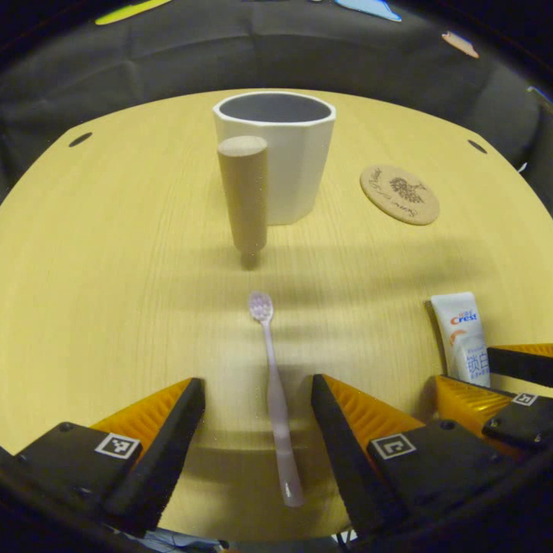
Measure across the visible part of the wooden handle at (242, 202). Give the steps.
Real size ≈ 2.0 cm
Edge pixels: (226, 202), (266, 202)
Apparent size = 266 - 226 = 40 px
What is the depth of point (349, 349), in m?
0.156
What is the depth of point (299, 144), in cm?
12.1
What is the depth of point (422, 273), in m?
0.177
